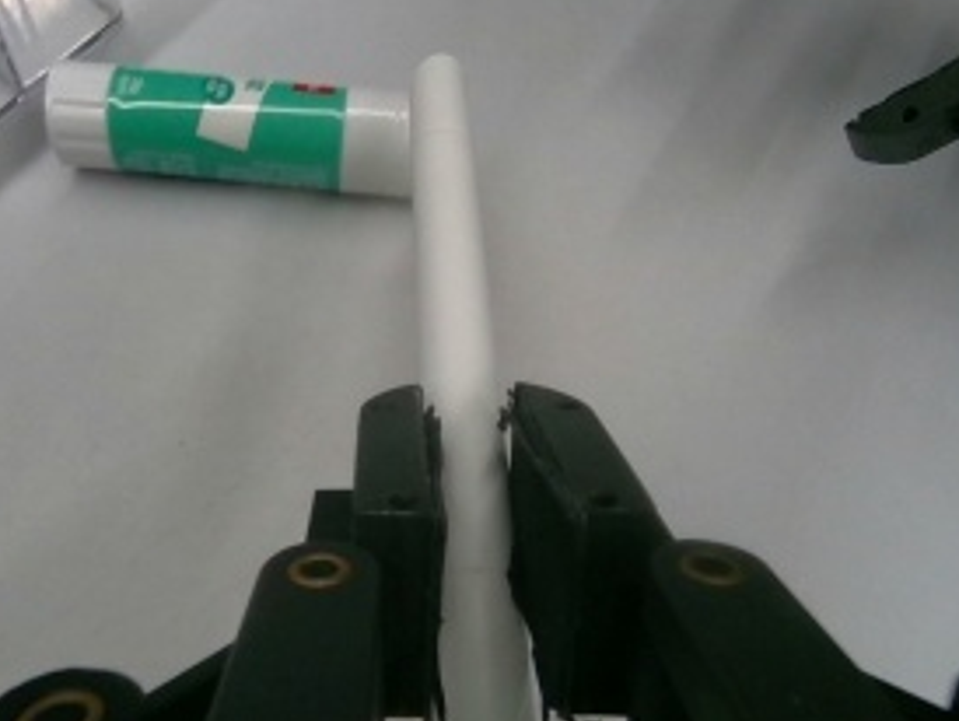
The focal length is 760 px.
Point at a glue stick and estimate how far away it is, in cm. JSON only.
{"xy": [215, 127], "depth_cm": 18.1}
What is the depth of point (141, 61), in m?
0.217
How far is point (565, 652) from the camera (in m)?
0.074
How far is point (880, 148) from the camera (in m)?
0.165
